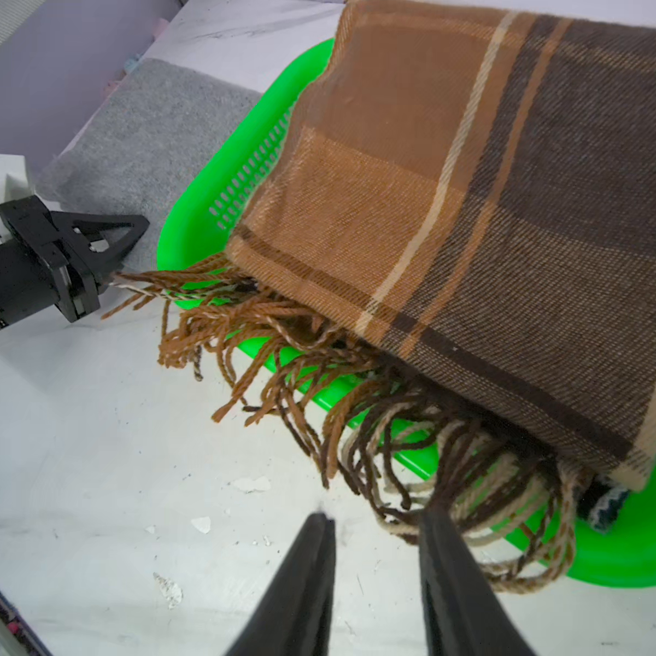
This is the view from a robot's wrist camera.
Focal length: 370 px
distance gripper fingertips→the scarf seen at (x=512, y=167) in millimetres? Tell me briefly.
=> The fingertips are 197 millimeters from the scarf seen at (x=512, y=167).
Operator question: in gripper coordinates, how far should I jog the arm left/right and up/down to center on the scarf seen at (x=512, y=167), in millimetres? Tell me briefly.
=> You'd move 79 millimeters to the right and 68 millimeters up.
